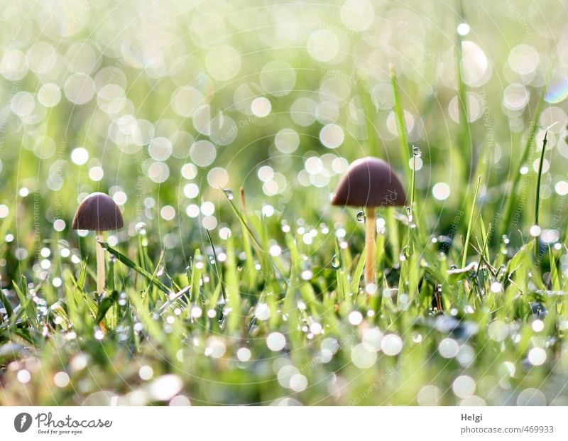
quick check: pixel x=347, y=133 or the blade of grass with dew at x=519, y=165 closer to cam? blade of grass with dew at x=519, y=165
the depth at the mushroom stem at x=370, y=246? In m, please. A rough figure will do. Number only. 0.25
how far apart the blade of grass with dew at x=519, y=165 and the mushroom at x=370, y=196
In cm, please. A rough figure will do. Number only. 6
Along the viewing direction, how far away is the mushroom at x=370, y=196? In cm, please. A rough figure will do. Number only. 25
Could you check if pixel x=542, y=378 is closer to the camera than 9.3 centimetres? no
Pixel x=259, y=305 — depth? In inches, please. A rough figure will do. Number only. 10
